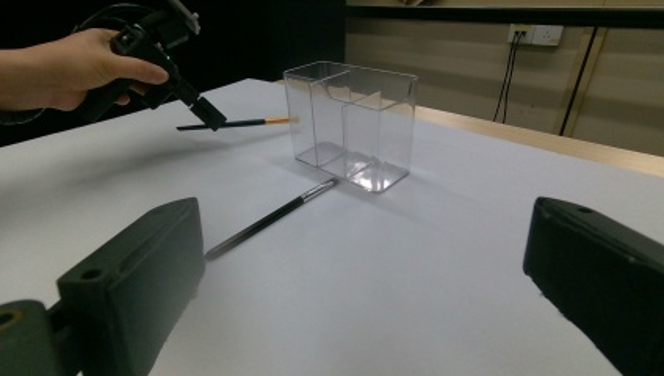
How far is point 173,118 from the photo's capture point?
0.54 metres

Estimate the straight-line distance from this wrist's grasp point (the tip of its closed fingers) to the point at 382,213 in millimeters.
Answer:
194

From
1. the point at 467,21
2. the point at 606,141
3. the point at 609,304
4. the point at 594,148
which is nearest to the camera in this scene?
the point at 609,304

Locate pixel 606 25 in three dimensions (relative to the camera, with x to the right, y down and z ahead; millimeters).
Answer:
(706, -414, 867)

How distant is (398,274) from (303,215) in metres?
0.10

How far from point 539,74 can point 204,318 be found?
150.3cm

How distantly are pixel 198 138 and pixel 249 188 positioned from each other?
0.561ft

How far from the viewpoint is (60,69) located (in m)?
0.32

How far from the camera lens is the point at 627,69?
1152 millimetres

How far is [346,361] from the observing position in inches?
7.47

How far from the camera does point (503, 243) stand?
261 millimetres

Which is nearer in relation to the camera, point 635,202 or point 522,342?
point 522,342

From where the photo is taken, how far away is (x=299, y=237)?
0.926ft

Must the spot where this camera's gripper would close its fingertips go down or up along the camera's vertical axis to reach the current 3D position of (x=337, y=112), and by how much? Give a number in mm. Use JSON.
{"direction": "up", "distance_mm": 76}

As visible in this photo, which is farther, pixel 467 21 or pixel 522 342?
pixel 467 21

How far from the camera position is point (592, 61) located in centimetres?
119.5

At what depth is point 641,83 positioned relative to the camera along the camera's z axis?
3.759ft

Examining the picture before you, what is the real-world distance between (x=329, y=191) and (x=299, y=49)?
1.15 m

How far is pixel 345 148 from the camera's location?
1.078 ft

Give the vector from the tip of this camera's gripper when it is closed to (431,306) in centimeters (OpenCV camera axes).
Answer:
(5.5, 6.9, 10.4)

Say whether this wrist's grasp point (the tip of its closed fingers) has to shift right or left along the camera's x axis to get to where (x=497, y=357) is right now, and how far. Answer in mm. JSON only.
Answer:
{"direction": "right", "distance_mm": 82}

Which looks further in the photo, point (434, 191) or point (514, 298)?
point (434, 191)

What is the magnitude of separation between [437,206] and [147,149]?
370mm

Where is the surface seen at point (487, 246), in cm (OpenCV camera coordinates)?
(11.9, 4.5, 25.9)

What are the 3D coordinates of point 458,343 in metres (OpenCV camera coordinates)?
(0.073, 0.090, 0.194)

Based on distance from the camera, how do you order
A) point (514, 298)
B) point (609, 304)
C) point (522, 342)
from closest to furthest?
point (609, 304)
point (522, 342)
point (514, 298)

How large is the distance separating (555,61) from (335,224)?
1.37 m
